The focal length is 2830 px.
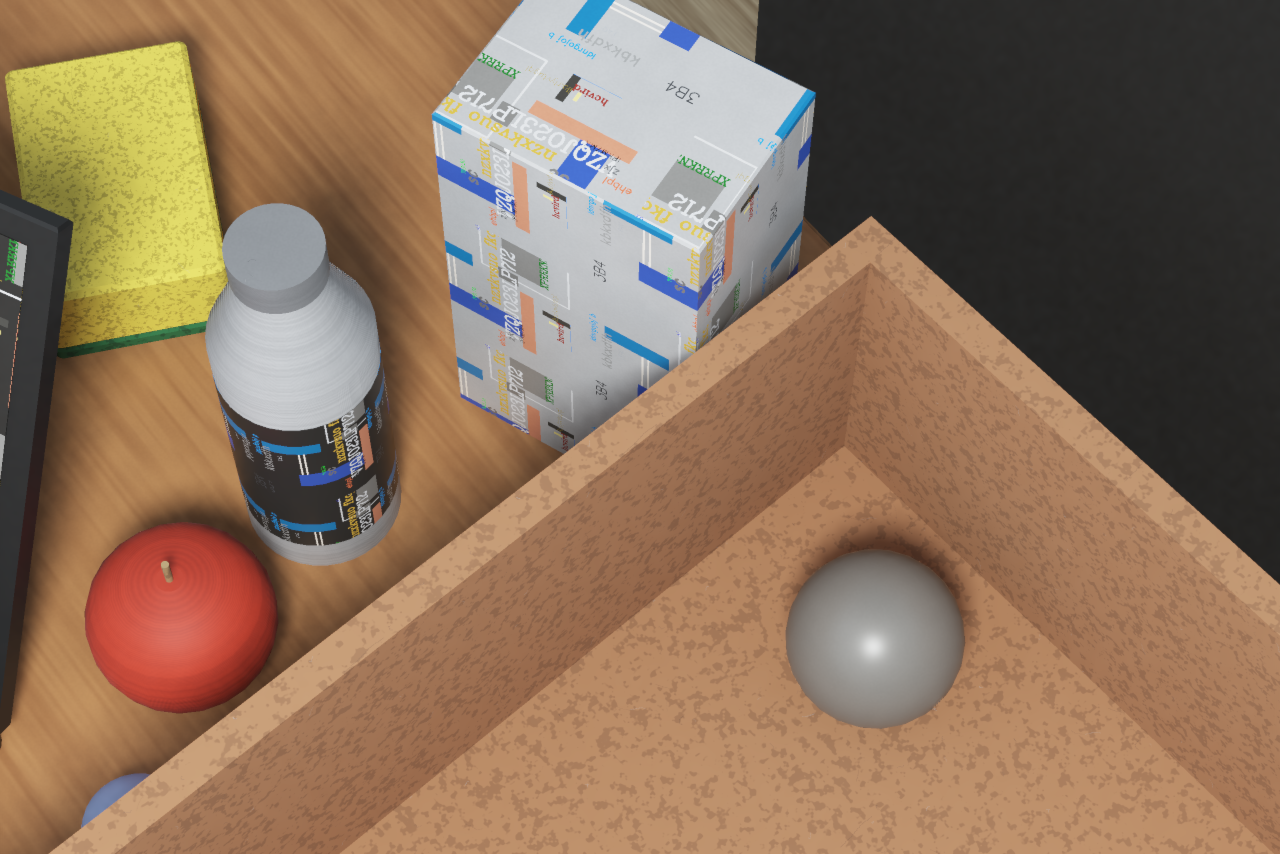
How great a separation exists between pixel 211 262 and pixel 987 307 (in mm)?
740

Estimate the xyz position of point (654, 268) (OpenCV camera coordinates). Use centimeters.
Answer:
(0.4, -4.6, 82.5)

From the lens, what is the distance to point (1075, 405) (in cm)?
83.6

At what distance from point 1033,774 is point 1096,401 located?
68.2 cm

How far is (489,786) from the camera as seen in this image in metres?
0.902

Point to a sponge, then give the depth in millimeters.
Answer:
(123,192), 968 millimeters

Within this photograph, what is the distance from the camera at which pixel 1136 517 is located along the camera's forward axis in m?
0.825

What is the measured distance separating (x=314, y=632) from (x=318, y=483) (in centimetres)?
6.3

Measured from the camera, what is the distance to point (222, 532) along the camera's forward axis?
900mm

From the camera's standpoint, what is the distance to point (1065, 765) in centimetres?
90.6

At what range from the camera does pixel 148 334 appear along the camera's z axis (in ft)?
3.213

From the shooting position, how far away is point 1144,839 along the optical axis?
894 mm

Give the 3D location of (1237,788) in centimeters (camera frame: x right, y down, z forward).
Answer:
(18.7, 11.3, 88.4)

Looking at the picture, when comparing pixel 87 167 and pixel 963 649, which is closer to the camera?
pixel 963 649

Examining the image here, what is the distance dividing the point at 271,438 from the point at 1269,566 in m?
0.783

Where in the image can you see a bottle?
[302,391]

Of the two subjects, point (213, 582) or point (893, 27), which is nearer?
point (213, 582)

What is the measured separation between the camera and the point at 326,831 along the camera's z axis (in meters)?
0.869

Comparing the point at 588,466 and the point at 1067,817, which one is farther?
the point at 1067,817
